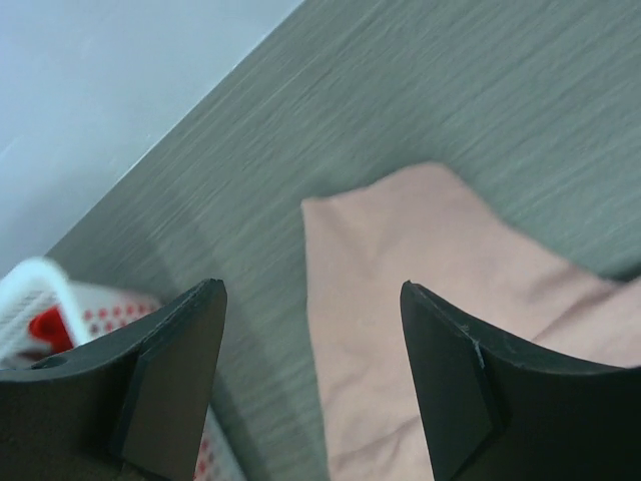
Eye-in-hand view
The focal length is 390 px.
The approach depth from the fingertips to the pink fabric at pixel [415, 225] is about 9.3 cm.
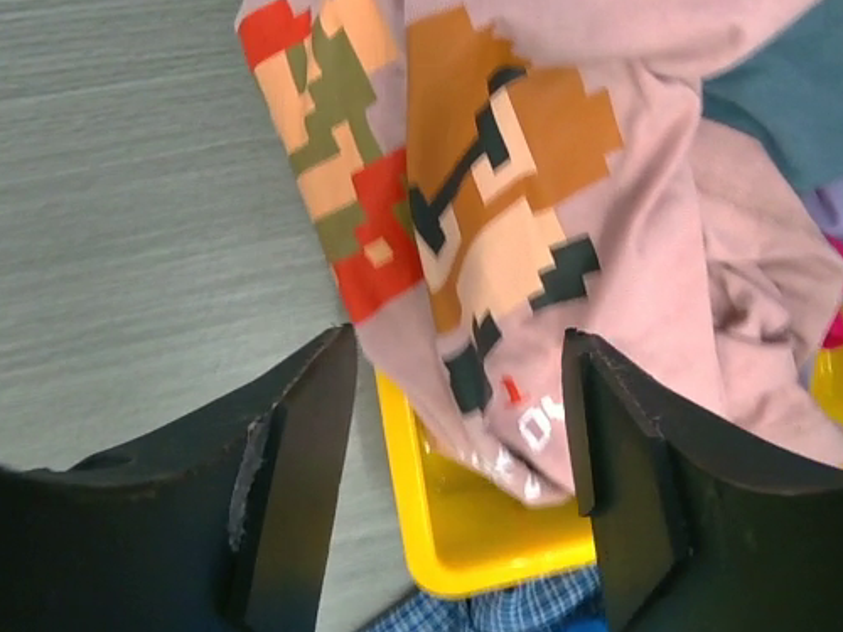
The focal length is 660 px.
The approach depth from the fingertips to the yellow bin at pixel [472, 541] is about 0.5 cm.
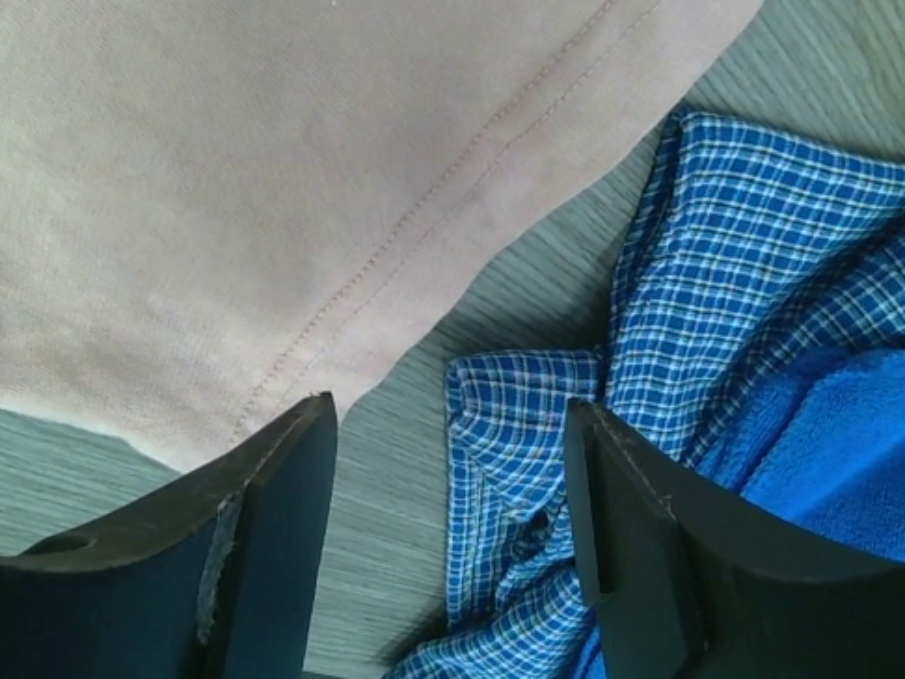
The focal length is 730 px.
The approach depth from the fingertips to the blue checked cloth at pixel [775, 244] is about 5.9 cm.
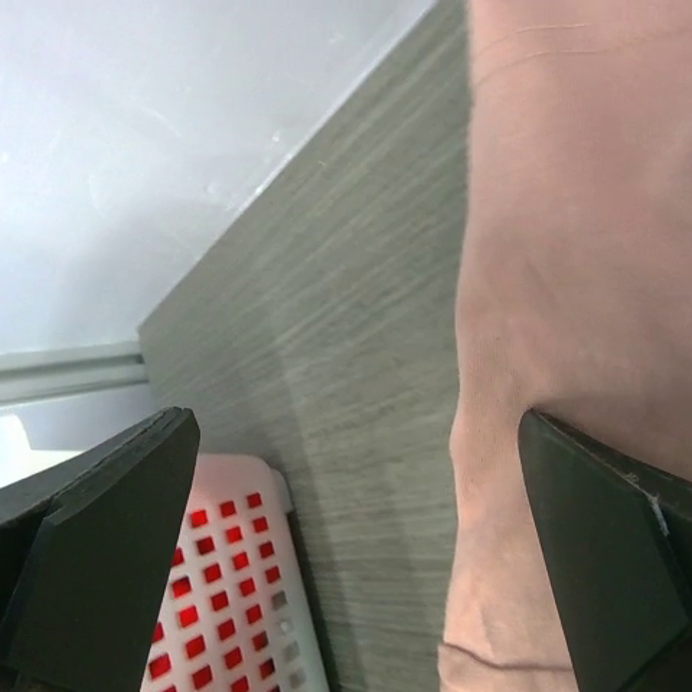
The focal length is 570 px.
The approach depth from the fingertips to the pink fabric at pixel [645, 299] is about 0.6 cm.
